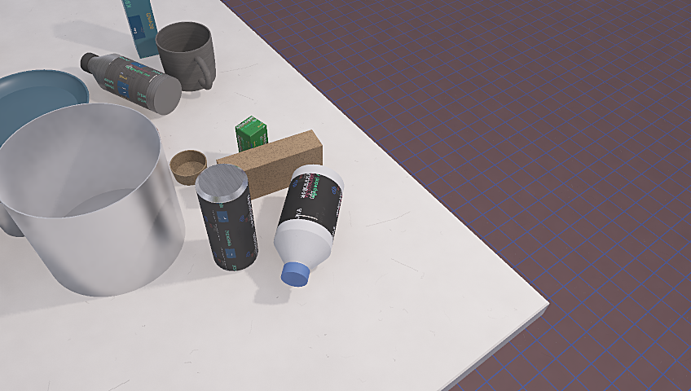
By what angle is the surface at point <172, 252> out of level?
89 deg
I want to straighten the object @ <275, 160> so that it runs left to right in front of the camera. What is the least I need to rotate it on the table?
27 deg
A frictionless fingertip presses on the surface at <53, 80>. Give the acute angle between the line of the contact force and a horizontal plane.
53 deg
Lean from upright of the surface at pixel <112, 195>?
90 deg
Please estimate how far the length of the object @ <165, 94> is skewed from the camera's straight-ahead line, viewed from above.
64 deg
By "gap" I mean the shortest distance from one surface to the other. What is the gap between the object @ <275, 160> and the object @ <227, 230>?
5 cm
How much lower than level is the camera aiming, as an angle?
50 deg
